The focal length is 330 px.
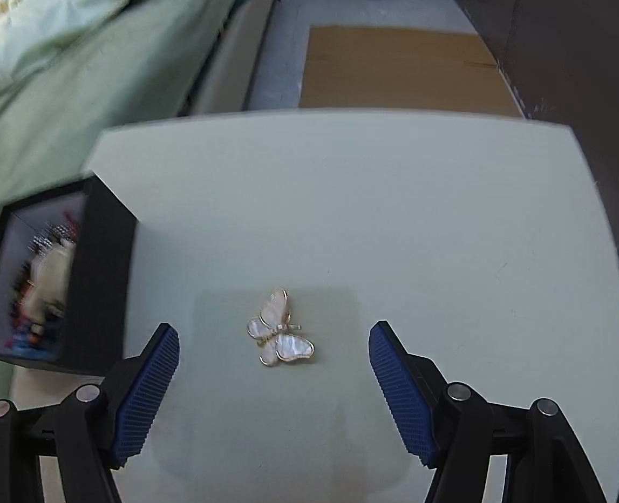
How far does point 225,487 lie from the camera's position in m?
0.14

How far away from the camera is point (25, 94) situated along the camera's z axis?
38.5 centimetres

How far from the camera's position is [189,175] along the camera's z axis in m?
0.24

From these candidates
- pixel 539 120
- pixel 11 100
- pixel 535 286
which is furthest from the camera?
pixel 539 120

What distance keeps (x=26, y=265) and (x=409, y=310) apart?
0.887 ft

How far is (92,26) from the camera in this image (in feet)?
1.39

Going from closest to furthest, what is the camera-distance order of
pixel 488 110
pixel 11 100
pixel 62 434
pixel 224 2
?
pixel 62 434 < pixel 11 100 < pixel 224 2 < pixel 488 110

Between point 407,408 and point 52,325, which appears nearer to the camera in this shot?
point 407,408

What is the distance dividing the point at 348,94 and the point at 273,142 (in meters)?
0.77

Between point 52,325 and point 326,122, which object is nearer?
point 52,325

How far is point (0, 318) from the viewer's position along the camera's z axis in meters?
0.16

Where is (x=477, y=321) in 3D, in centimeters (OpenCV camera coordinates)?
(9.7, 4.0, 16.9)

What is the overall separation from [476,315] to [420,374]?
10.7 cm

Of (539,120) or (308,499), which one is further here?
(539,120)

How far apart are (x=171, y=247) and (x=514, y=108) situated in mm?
1045

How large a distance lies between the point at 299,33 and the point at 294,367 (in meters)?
1.28

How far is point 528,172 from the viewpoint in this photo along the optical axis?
0.669ft

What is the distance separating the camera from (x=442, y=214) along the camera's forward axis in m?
0.20

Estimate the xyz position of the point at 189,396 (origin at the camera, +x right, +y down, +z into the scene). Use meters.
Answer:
(-0.066, 0.084, 0.168)

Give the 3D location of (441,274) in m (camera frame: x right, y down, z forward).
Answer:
(0.078, 0.014, 0.184)

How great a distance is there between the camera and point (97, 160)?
0.26 m

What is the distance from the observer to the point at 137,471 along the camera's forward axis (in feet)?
0.48

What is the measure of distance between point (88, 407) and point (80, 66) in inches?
21.98
